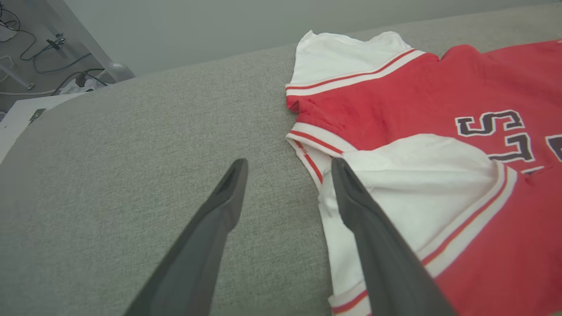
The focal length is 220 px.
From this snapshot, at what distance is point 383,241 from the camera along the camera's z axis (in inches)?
2.50

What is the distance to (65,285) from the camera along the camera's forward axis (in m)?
0.15

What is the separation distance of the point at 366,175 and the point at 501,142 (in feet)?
0.45

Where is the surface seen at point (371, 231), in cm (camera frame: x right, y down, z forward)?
(2.9, 2.6, 6.8)

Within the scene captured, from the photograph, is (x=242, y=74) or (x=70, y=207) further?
(x=242, y=74)

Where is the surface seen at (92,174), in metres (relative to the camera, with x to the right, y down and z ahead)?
(-0.177, 0.023, 0.195)

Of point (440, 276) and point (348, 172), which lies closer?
point (348, 172)

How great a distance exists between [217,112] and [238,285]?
6.18 inches

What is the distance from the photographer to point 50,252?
0.530ft

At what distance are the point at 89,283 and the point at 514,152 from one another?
353 mm

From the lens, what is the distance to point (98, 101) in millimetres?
259

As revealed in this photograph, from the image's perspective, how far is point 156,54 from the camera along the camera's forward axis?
482mm

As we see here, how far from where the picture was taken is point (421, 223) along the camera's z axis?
14.4 centimetres

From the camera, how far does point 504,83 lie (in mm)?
210

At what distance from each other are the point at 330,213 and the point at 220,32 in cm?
46.4

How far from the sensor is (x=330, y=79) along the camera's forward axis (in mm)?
223

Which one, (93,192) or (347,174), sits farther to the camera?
(93,192)

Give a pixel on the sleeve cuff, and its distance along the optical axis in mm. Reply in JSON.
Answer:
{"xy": [308, 162], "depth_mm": 181}
